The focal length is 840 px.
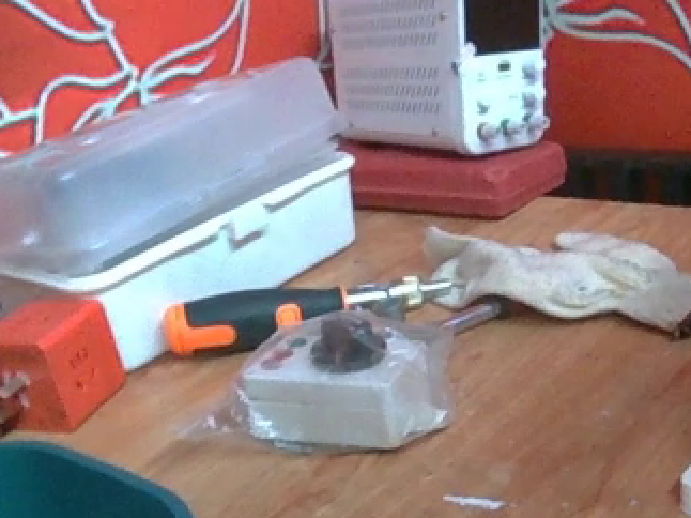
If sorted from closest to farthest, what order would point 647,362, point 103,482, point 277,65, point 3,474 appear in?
point 103,482, point 3,474, point 647,362, point 277,65

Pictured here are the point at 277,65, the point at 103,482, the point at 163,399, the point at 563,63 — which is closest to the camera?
the point at 103,482

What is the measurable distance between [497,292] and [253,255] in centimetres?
18.5

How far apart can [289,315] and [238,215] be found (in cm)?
9.2

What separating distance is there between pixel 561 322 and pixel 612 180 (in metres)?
0.272

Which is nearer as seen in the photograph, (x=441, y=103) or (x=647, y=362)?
(x=647, y=362)

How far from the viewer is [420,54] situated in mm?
719

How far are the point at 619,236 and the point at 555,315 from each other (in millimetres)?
136

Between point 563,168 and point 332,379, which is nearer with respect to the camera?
point 332,379

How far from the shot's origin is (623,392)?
418 millimetres

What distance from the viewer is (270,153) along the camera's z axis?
2.013 feet

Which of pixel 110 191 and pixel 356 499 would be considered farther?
pixel 110 191

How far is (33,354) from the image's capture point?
0.464 meters

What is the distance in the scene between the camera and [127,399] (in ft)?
1.667

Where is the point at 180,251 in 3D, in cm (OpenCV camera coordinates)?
(-10.8, -0.4, 55.1)

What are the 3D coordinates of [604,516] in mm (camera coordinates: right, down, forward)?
(107, 106, 334)

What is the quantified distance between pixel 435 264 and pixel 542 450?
24.3cm

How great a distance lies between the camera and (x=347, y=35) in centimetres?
80.5

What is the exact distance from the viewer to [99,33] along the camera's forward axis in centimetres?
71.1

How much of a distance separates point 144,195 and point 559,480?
1.030ft

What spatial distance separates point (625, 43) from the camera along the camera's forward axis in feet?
2.396

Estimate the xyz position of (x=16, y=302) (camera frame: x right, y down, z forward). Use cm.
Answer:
(-22.6, 3.0, 57.3)

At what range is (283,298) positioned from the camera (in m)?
0.537
